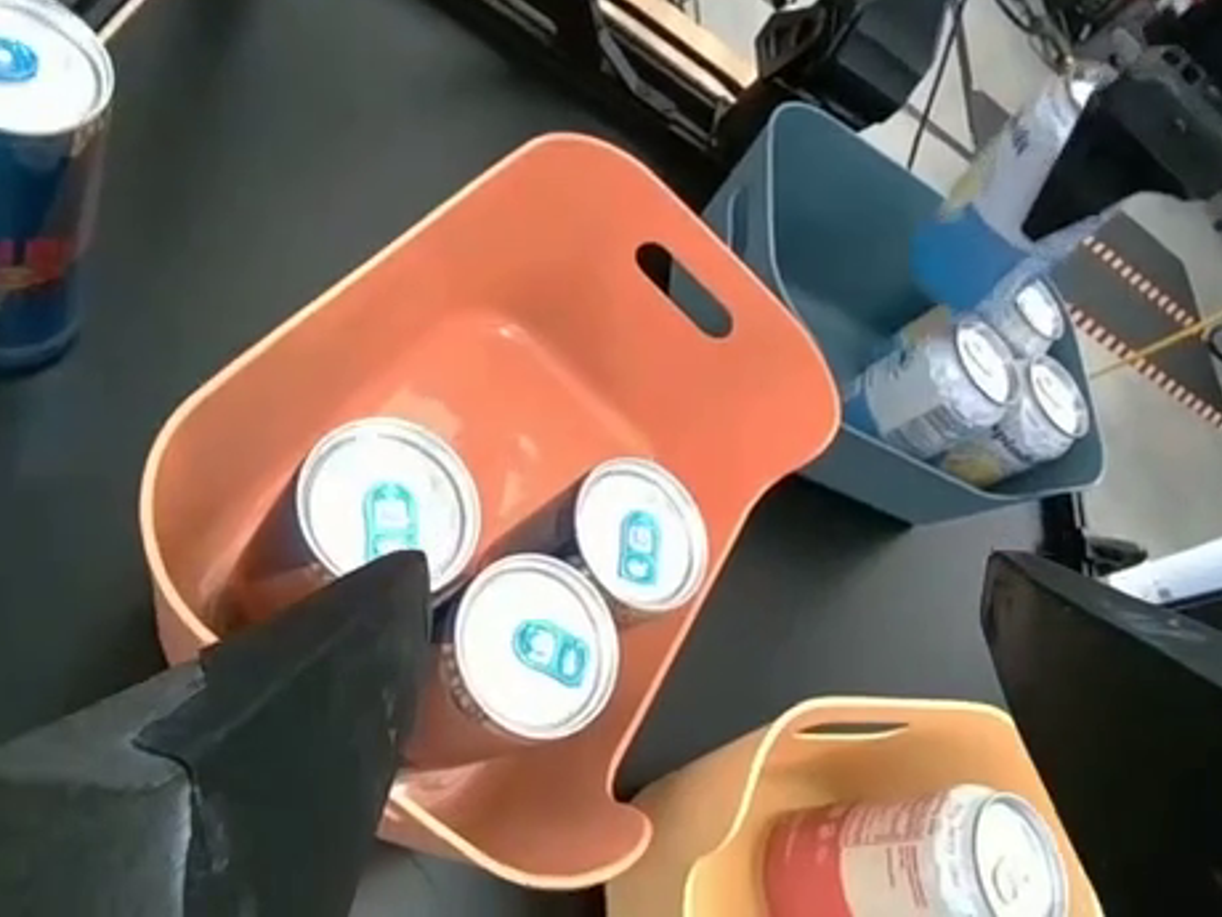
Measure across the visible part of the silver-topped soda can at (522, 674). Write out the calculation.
Actual size ≈ 5.6 cm
Opposite edges: (499, 753), (557, 560)
Size in the image = √((557 - 499)² + (753 - 560)²) = 202 px
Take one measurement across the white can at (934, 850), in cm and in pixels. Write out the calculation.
Actual size ≈ 12.0 cm
Opposite edges: (766, 850), (1055, 850)
Size in the image = 1055 - 766 = 289 px
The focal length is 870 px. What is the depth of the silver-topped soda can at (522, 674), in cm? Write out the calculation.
Depth = focal length × actual size / size in the image = 870 × 5.6 / 202 = 24.1 cm
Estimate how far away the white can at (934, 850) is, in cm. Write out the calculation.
Depth = focal length × actual size / size in the image = 870 × 12.0 / 289 = 36.1 cm
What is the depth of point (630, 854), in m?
0.245
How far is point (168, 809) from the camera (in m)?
0.056
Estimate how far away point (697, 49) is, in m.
0.649
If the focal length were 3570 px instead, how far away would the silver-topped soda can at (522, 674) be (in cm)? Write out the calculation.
Depth = focal length × actual size / size in the image = 3570 × 5.6 / 202 = 99.0 cm
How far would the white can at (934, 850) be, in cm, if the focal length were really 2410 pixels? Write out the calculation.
Depth = focal length × actual size / size in the image = 2410 × 12.0 / 289 = 100.1 cm
